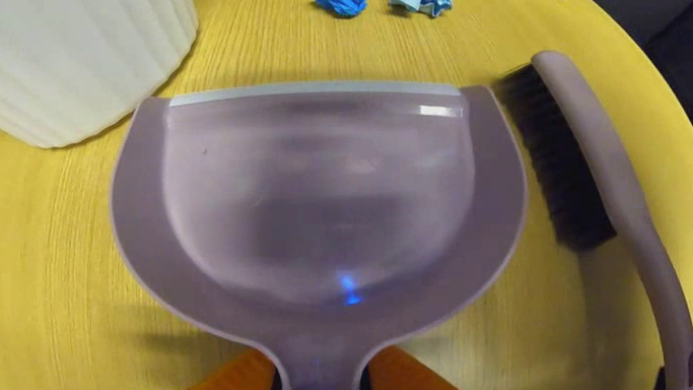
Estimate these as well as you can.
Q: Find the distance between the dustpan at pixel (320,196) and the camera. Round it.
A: Maybe 6in.
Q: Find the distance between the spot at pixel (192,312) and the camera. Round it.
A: Maybe 4in.
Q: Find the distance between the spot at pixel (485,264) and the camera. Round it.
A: Maybe 5in.
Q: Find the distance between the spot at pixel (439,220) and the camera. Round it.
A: Maybe 6in.
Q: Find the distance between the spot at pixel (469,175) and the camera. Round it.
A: Maybe 7in.
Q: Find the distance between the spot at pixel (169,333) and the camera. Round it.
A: Maybe 5in.
